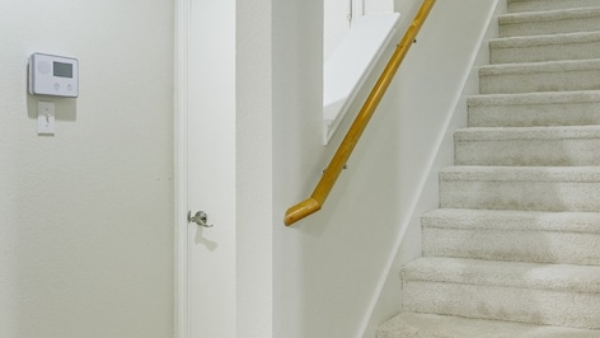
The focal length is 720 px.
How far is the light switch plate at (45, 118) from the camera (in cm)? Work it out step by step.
Endpoints: (46, 100), (46, 136)
Physical size ≈ 13.5 cm
Size in pixels = 136 − 100 = 36 px
Depth = focal length × physical size ÷ size in pixels = 720 × 13.5 ÷ 36 = 270.0 cm
